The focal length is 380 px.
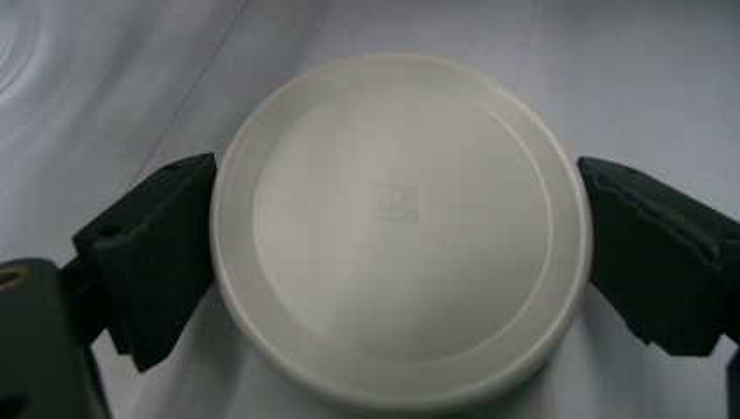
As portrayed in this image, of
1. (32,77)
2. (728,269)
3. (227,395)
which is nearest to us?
(728,269)

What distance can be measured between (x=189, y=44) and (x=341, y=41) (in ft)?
0.160

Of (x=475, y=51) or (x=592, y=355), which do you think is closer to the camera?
(x=592, y=355)

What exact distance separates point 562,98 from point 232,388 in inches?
4.82

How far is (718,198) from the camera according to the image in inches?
4.14

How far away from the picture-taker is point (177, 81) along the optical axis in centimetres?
11.6

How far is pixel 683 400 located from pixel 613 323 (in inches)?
0.82

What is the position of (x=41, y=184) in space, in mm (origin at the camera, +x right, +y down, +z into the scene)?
(-90, -7, 103)

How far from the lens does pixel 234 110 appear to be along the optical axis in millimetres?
112

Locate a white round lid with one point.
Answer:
(402, 227)

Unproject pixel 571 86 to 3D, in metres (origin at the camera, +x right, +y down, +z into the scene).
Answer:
(0.064, -0.039, 0.118)

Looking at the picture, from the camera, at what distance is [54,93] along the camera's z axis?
0.113m

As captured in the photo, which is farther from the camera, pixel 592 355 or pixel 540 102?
pixel 540 102

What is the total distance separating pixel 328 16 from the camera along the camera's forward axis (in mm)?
126

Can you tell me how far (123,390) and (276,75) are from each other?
9.3 centimetres

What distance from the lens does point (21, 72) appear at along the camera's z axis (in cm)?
11.6

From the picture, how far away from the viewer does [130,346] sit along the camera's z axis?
68 mm

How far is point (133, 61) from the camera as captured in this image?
0.118 m
